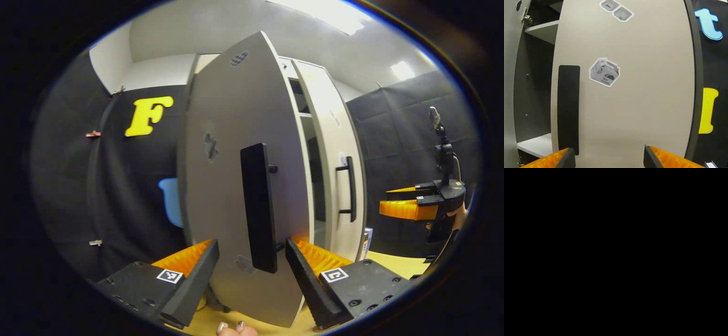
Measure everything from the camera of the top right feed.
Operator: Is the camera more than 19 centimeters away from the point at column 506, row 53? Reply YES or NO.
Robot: YES.
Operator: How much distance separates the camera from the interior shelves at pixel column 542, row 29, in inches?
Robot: 17.0 inches.
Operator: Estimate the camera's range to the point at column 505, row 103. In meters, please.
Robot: 0.361 meters.
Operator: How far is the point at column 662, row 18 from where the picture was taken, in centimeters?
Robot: 26.6 centimeters.
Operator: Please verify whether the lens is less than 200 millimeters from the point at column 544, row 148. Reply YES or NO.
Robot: NO.
